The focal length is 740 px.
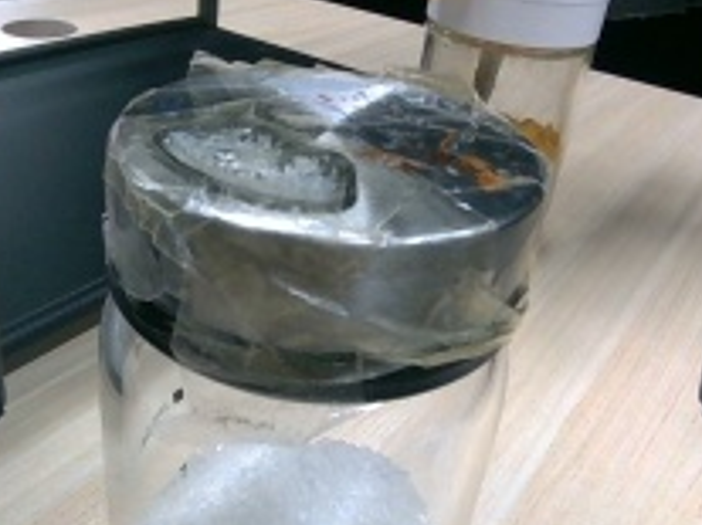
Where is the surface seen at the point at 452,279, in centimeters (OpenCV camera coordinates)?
(1.0, 0.2, 7.4)

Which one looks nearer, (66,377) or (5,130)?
(66,377)

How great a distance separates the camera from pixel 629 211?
1.041ft

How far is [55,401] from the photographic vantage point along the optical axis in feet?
0.64

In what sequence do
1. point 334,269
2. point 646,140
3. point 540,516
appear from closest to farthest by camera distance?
point 334,269
point 540,516
point 646,140

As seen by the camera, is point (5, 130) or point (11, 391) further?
point (5, 130)

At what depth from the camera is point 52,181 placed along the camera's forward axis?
26.5 centimetres

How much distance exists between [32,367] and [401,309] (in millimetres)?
163

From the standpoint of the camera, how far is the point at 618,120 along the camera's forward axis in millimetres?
418

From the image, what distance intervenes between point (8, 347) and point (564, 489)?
0.481 feet

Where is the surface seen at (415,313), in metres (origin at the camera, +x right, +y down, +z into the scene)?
(0.006, 0.005, 0.074)

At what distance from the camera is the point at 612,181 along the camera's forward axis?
0.34 metres

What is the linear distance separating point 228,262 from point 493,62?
17.5 centimetres

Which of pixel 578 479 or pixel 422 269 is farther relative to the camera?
pixel 578 479

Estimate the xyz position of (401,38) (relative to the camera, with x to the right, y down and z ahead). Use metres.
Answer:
(0.035, -0.160, 0.519)

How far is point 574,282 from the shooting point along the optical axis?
264mm

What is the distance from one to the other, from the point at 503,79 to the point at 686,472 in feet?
0.39

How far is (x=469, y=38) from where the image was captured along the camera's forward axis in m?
0.22

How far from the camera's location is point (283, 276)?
0.07m

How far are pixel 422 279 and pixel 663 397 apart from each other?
16.9 centimetres

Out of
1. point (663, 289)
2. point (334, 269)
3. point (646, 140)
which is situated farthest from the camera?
point (646, 140)

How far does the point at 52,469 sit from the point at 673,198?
279mm

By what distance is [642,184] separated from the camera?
0.34 metres
